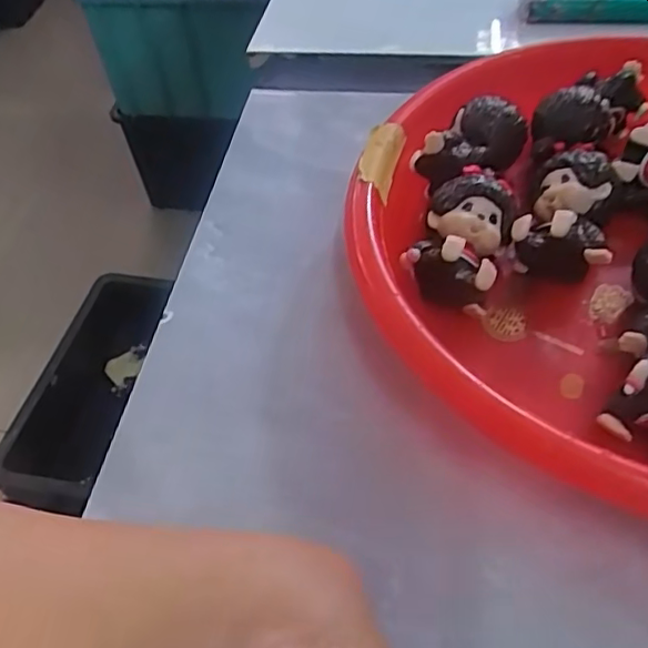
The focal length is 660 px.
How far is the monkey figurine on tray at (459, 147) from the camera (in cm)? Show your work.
Endpoints: (423, 178), (520, 111)
Actual span ≈ 3.7 cm
Apparent span = √((520 − 423)² + (178 − 111)²) = 118 px
Distance from the camera = focal length × actual span / apparent span = 660 × 3.7 / 118 = 20.7 cm
